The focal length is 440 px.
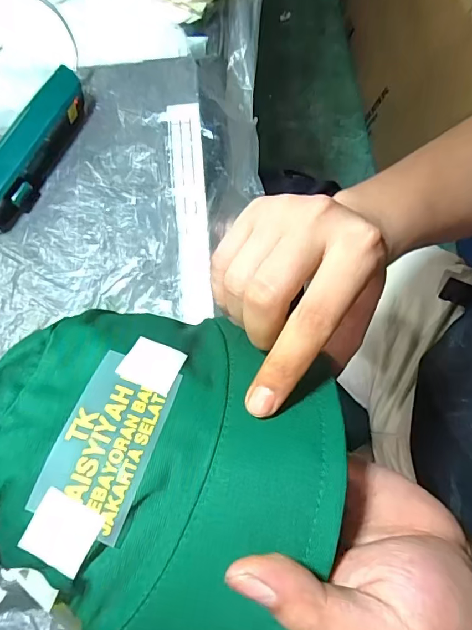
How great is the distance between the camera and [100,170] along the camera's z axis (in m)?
0.430

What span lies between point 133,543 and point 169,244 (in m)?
0.277

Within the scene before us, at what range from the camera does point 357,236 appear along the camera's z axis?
193 millimetres

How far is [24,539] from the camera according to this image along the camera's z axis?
0.171m

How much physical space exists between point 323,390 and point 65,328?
0.397ft

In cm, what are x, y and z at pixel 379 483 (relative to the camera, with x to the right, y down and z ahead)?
(6.8, 7.9, 21.3)

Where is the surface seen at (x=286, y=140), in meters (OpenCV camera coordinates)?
(0.157, -0.546, 1.348)

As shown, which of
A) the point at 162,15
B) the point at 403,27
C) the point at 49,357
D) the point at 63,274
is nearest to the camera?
the point at 49,357

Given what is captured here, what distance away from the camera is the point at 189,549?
0.173 metres

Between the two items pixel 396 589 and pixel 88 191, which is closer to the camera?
pixel 396 589

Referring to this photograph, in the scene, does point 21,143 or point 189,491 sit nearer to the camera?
point 189,491

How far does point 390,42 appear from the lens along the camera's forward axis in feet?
4.678

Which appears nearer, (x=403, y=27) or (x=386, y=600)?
(x=386, y=600)

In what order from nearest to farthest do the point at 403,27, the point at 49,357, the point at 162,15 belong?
the point at 49,357 < the point at 162,15 < the point at 403,27

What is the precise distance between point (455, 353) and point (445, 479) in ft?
0.366

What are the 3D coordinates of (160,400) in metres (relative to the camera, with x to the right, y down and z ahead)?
(-0.032, 0.036, 0.194)

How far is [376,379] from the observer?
1.649 ft

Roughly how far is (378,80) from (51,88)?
1.439m

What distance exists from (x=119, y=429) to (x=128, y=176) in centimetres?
30.9

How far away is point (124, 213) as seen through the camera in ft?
1.367

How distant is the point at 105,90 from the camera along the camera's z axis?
1.473ft

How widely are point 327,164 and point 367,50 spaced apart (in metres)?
0.462

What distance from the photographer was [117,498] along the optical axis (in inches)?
6.84
